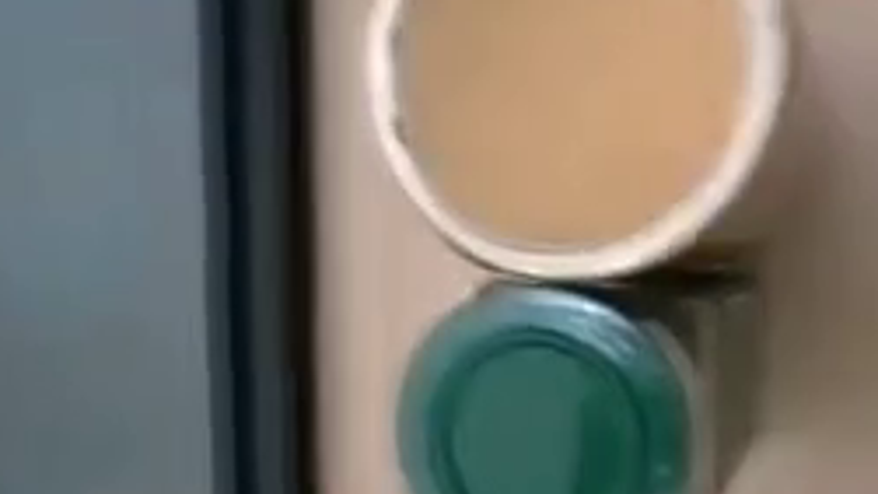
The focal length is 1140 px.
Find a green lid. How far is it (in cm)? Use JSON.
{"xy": [540, 408], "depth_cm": 15.9}
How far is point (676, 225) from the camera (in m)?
0.147
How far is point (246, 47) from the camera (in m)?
0.259
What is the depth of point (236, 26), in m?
0.258
